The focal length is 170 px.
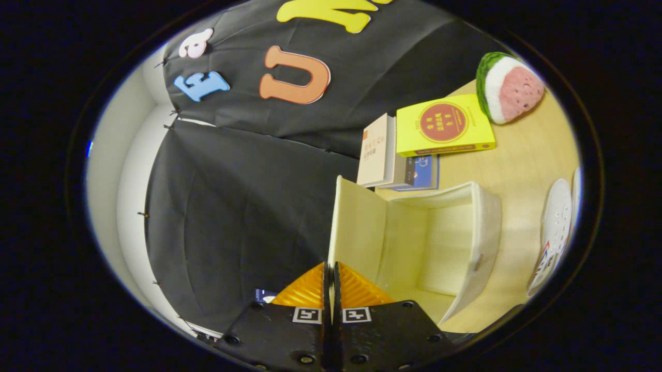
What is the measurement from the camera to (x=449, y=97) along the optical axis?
304mm

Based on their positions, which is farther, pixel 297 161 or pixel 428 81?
pixel 297 161

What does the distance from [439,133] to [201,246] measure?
1236 millimetres

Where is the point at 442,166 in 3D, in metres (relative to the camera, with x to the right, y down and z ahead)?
(0.299, -0.075, 0.394)

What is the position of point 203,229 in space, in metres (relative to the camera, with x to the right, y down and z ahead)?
(-0.766, 0.264, 0.707)

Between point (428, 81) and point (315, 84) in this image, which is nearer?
point (428, 81)

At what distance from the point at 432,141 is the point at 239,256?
1.05 meters

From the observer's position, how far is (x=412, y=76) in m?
0.38

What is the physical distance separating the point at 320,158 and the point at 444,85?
757 millimetres

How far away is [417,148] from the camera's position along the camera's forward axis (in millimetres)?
376

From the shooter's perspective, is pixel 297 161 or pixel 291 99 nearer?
pixel 291 99

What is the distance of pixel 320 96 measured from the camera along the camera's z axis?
58.1cm

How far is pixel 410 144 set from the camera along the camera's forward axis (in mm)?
391

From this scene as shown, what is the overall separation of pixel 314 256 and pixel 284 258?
0.563ft

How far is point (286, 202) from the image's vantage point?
2.819 ft

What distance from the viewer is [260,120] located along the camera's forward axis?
0.76m

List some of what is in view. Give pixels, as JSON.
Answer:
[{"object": "storage box", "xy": [481, 232]}, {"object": "wooden table", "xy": [522, 155]}, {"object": "watermelon toy", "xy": [509, 87]}, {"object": "white shoe", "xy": [556, 228]}]

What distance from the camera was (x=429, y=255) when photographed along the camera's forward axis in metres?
0.30
